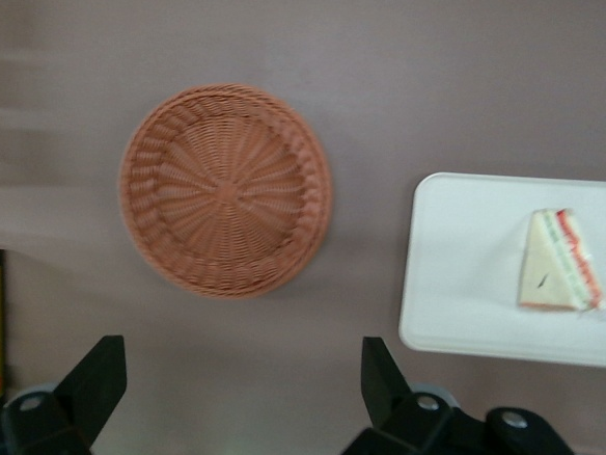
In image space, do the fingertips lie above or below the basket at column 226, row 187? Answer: In the camera image, the fingertips are below the basket at column 226, row 187.
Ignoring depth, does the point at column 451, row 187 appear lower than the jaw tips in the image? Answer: No.
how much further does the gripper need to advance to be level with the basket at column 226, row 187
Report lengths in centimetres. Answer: I'd say 43.4 cm.
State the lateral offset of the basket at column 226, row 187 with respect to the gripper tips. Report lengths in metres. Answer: Best guess: 0.058 m left.
